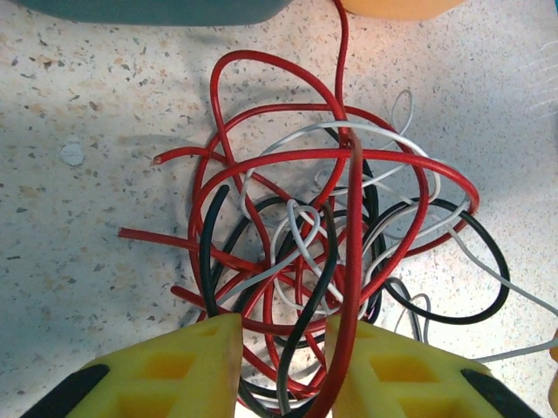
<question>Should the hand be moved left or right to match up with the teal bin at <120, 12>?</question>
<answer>left</answer>
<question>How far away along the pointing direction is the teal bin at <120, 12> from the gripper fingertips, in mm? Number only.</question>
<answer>65</answer>
